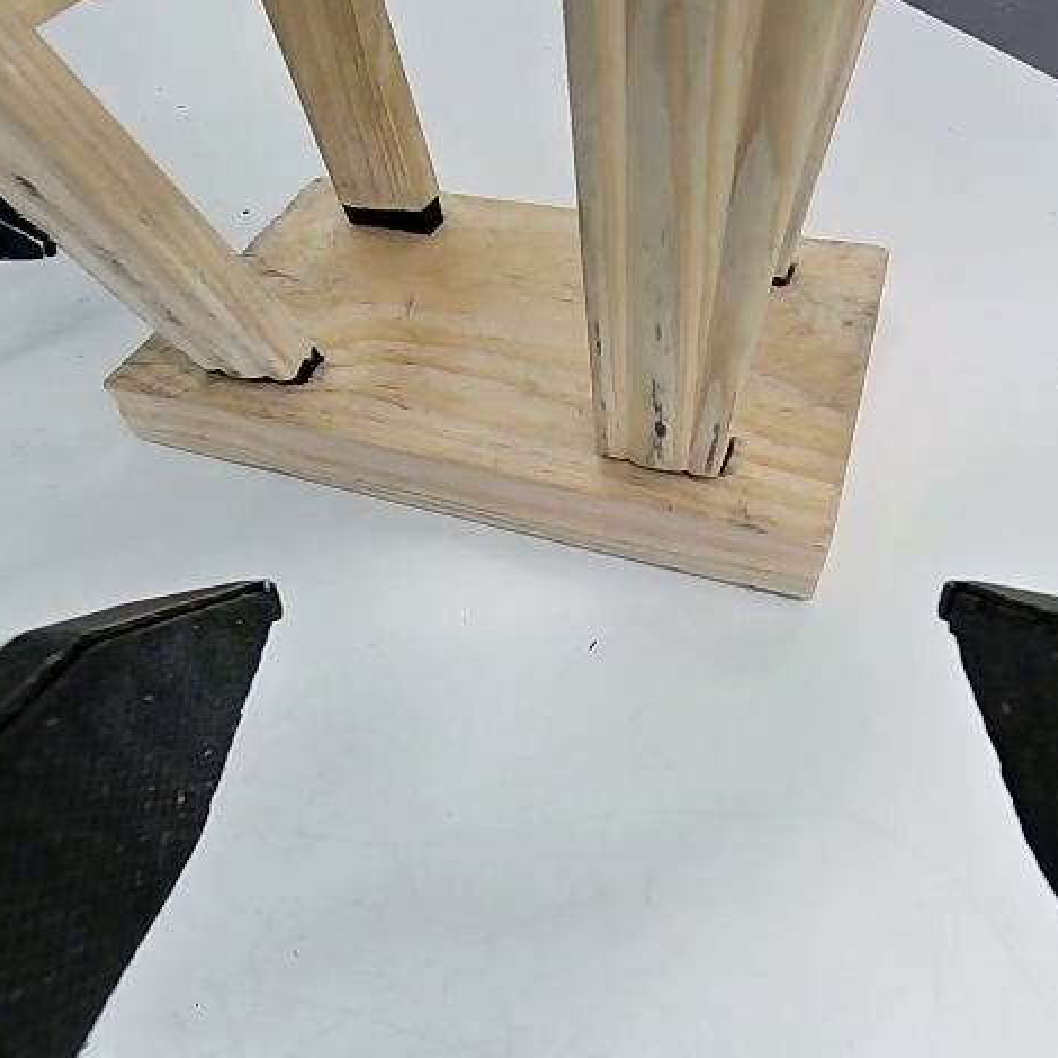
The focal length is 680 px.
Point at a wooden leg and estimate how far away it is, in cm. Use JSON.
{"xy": [332, 21], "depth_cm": 20.4}
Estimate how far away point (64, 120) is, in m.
0.144
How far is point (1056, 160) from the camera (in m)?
0.304
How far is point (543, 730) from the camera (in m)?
0.179
